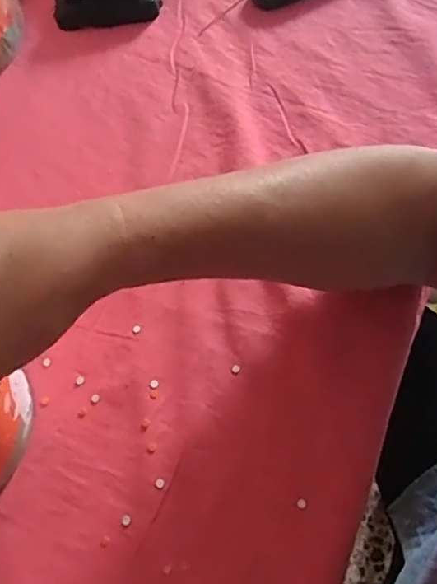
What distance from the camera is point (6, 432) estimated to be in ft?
1.10

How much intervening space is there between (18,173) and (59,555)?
303mm

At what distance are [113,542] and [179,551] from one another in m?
0.04

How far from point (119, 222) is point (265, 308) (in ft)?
0.61

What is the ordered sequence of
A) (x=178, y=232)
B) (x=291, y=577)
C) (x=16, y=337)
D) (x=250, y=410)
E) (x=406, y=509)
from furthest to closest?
(x=406, y=509) → (x=250, y=410) → (x=291, y=577) → (x=178, y=232) → (x=16, y=337)

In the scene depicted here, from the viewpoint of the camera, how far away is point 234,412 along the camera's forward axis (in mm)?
383

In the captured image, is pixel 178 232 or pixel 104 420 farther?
pixel 104 420

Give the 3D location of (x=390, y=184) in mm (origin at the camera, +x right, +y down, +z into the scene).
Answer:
(102, -64, 320)

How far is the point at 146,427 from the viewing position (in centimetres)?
38.1

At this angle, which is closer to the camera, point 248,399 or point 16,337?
point 16,337

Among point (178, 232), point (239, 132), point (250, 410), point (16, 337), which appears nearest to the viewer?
point (16, 337)

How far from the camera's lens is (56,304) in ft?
0.76

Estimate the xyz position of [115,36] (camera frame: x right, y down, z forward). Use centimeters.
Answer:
(-10.6, -26.3, 54.2)

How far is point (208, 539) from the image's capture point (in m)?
0.36

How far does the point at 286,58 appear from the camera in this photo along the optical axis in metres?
0.51

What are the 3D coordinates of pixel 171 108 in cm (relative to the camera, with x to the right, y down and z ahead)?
(-4.4, -17.0, 49.3)

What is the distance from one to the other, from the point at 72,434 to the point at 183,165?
0.23 m

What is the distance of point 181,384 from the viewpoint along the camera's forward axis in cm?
39.1

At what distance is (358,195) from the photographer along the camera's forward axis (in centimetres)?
31.2

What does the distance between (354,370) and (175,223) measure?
0.664 feet

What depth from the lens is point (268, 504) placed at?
0.36 m

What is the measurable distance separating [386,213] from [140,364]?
200 mm

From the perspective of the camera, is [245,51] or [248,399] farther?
[245,51]
